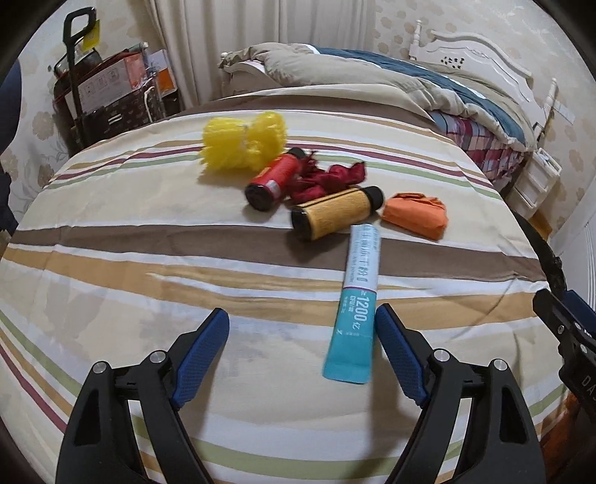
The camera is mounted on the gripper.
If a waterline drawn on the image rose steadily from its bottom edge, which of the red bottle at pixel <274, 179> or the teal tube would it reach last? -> the red bottle
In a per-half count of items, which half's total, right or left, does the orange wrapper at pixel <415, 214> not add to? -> left
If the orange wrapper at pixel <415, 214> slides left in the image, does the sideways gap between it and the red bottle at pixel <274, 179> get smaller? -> yes
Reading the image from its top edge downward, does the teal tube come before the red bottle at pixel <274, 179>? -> no
